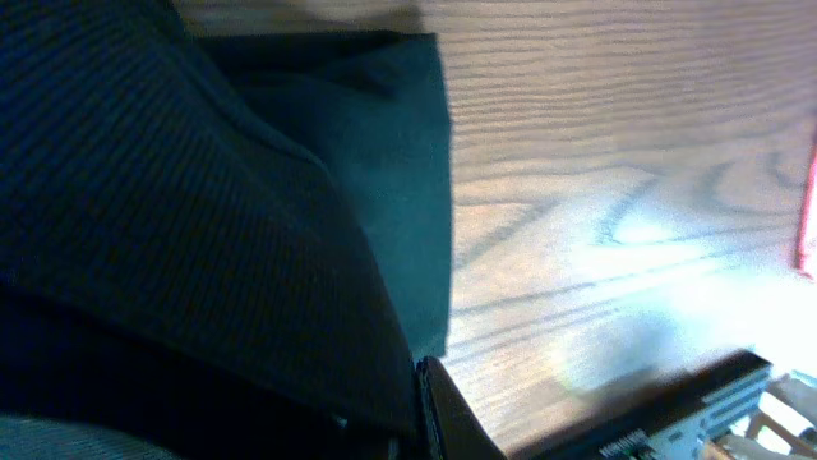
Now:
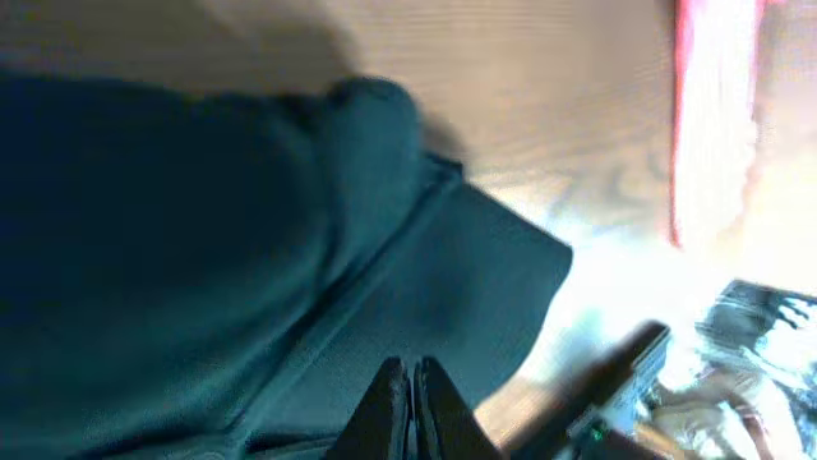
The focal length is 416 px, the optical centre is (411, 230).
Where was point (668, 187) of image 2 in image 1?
[799, 197]
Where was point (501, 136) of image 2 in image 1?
[555, 119]
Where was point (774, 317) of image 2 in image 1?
out of view
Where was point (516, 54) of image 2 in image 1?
[586, 25]
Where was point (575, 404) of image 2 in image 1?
[617, 424]
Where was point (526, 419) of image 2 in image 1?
[555, 425]
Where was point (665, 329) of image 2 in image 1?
[765, 367]
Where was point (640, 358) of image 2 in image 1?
[717, 392]
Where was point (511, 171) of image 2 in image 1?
[564, 160]
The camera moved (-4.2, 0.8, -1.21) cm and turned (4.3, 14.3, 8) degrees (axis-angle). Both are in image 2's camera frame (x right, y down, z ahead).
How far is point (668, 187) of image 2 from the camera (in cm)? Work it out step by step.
Same point in image 1: (799, 197)
Lens distortion: small
Without the rotation = (799, 197) rotated by (-4.3, -14.3, -8) degrees = (633, 193)
Disparity in x = 633 - 668 = -35 px
Pixels from centre = 633 - 411 = 222 px
Depth = (focal length * move right - pixels from centre * move ahead) / disparity = (416 * (-4.2) - 222 * (-1.21)) / (-35) = (-1747.2 - (-268.62)) / (-35) = -1478.58 / (-35) = 42.2 cm
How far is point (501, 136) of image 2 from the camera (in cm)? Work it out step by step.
Same point in image 1: (555, 119)
Lens distortion: small
Without the rotation = (555, 119) rotated by (-4.3, -14.3, -8) degrees = (431, 146)
Disparity in x = 431 - 501 = -70 px
Pixels from centre = 431 - 411 = 20 px
Depth = (focal length * move right - pixels from centre * move ahead) / disparity = (416 * (-4.2) - 20 * (-1.21)) / (-70) = (-1747.2 - (-24.2)) / (-70) = -1723 / (-70) = 24.6 cm
